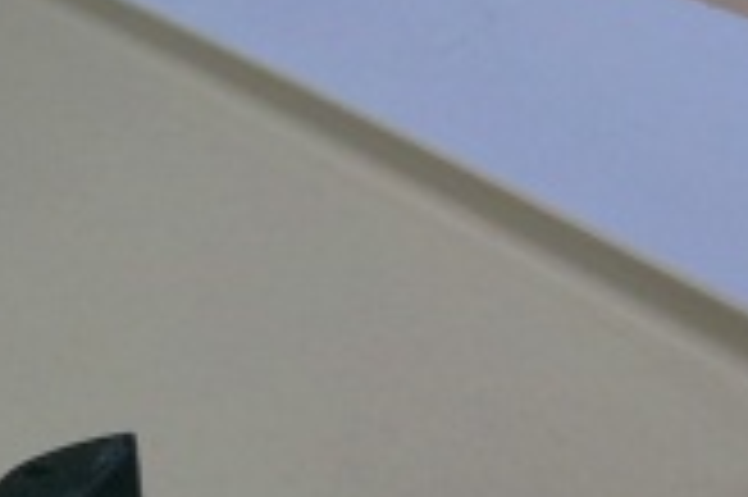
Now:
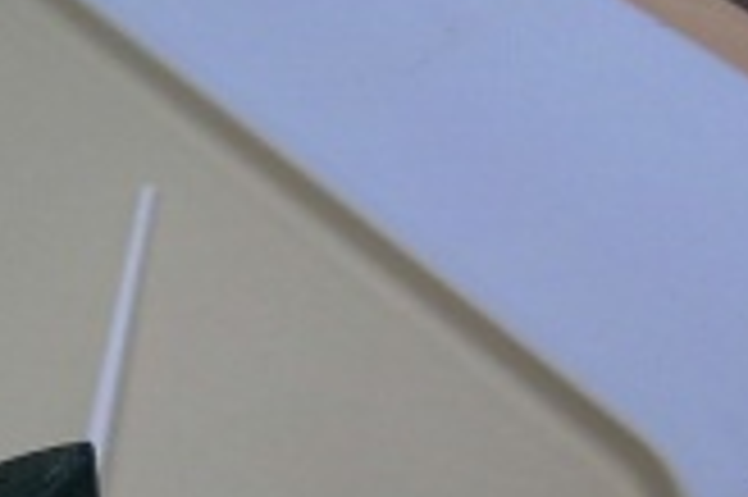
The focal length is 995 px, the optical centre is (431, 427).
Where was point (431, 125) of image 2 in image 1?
[477, 88]
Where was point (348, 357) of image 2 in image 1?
[408, 275]
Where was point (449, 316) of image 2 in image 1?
[519, 233]
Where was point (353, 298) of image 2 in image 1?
[408, 225]
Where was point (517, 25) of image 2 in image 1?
[557, 12]
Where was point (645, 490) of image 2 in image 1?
out of view
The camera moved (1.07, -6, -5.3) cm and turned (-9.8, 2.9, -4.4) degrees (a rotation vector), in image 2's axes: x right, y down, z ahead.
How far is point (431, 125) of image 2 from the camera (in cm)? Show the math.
Same point in image 1: (477, 88)
Lens distortion: small
Without the rotation = (477, 88) rotated by (9.8, -2.9, 4.4) degrees = (463, -112)
Shift in y = -112 − 125 = -237 px
Pixels from centre = -112 − 427 = -539 px
Depth = (focal length × move down − pixels from centre × move ahead) / shift = (995 × (-6) − (-539) × (-5.3)) / (-237) = (-5970 − 2856.7) / (-237) = -8826.7 / (-237) = 37.2 cm
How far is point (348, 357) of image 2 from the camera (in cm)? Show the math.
Same point in image 1: (408, 275)
Lens distortion: small
Without the rotation = (408, 275) rotated by (9.8, -2.9, 4.4) degrees = (374, 91)
Shift in y = 91 − 357 = -266 px
Pixels from centre = 91 − 427 = -336 px
Depth = (focal length × move down − pixels from centre × move ahead) / shift = (995 × (-6) − (-336) × (-5.3)) / (-266) = (-5970 − 1780.8) / (-266) = -7750.8 / (-266) = 29.1 cm
